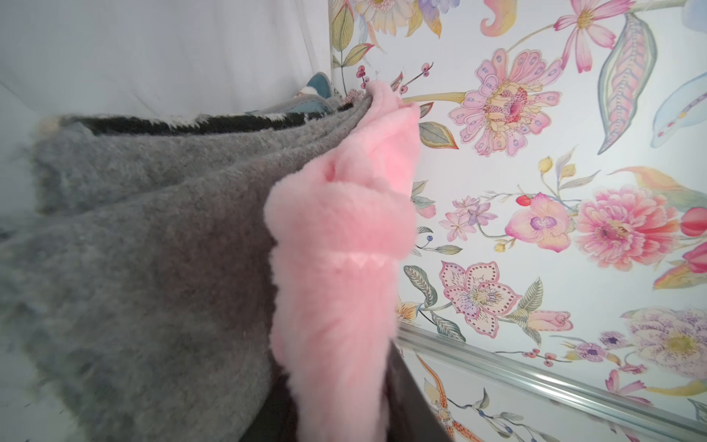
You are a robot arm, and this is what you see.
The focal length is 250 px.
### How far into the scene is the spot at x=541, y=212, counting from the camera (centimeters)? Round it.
about 43 cm

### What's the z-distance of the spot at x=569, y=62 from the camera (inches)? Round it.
about 14 in

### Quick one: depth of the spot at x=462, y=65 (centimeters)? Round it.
about 41 cm

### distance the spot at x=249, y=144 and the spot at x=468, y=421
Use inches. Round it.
about 23 in

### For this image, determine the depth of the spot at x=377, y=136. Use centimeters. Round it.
about 18 cm

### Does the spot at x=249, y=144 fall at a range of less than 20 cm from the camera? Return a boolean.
true

